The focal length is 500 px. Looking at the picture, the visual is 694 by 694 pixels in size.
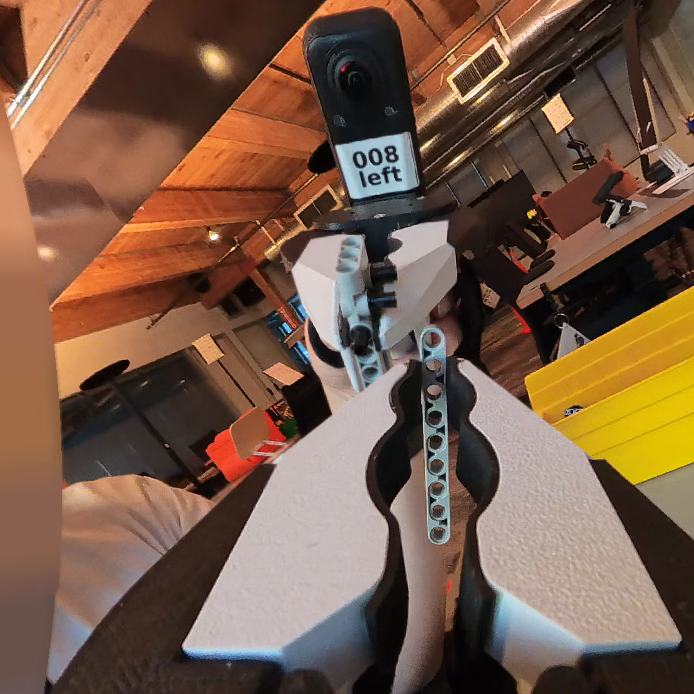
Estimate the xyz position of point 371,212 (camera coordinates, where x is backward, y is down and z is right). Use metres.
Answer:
(-0.263, -0.065, 0.016)

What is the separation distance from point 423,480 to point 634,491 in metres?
0.316

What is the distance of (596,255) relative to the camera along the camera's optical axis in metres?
1.486

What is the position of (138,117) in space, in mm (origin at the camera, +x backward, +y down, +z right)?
(-3325, -1264, -1112)

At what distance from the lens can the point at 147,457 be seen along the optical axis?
16.443ft

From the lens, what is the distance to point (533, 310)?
6.604ft

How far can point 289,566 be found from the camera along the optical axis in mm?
74

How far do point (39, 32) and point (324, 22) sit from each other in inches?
151.80

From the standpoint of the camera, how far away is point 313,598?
0.224 feet

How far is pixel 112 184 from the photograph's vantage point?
355.7cm

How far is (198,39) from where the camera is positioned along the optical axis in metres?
3.029

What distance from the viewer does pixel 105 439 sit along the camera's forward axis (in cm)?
500.9

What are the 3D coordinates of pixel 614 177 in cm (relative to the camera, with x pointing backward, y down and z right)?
(-171.8, -59.9, 96.2)

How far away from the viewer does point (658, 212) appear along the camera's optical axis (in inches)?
55.74
